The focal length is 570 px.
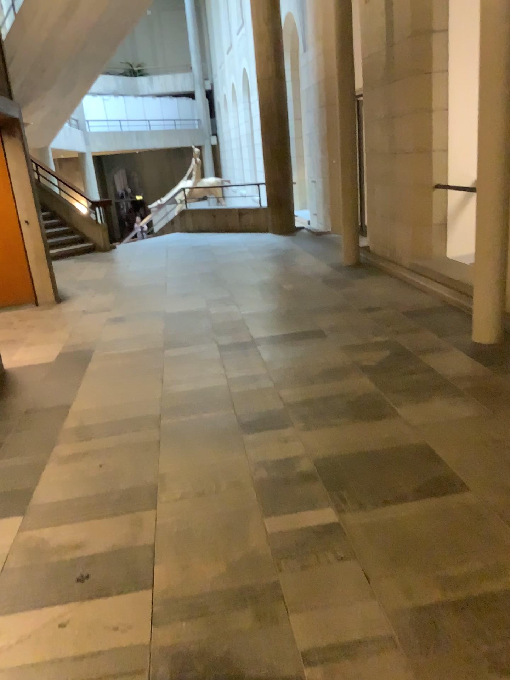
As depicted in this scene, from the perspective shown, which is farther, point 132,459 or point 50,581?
point 132,459

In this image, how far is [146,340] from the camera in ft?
16.2

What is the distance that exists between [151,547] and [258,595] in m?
0.52

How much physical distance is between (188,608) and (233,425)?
1.36m

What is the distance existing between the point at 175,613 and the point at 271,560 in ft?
1.32

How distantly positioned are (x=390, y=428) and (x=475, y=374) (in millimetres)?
902

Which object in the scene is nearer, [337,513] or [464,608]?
[464,608]

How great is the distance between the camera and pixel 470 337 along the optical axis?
13.6 feet

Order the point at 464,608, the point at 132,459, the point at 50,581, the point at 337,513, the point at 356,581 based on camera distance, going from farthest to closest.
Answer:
the point at 132,459 > the point at 337,513 > the point at 50,581 > the point at 356,581 > the point at 464,608

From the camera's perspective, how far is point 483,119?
3703 mm

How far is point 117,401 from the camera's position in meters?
3.74

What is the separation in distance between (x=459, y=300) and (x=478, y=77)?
1724 mm

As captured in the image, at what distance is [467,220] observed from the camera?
432cm

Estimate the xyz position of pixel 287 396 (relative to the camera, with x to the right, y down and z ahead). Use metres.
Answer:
(0.21, 0.39, 3.55)

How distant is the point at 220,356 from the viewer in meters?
4.34

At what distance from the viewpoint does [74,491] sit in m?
2.72

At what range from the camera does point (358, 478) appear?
2605 mm

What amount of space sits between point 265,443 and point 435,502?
0.94 m

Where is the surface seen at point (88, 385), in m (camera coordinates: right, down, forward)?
(-1.19, 0.38, 4.07)

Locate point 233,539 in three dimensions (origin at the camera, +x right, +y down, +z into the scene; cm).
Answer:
(-8, 83, 228)

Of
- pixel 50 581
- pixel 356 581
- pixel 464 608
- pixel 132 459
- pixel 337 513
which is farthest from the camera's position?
pixel 132 459

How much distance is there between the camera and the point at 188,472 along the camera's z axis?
9.16ft

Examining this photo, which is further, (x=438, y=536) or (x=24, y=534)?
(x=24, y=534)
